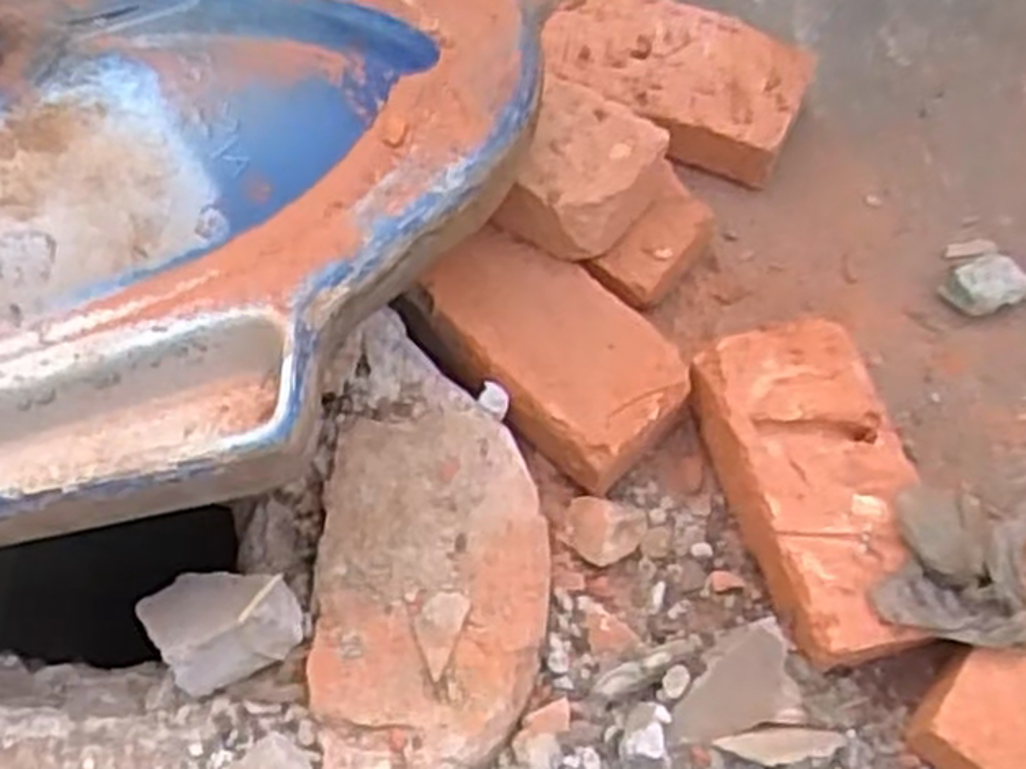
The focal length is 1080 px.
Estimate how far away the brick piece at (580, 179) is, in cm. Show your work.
Opposite edges: (617, 102), (559, 259)
True span ≈ 8.7 cm
Span in the image = √((617 - 559)² + (259 - 102)²) = 167 px
Distance = focal length · true span / span in the image = 1080 · 8.7 / 167 = 56.3 cm
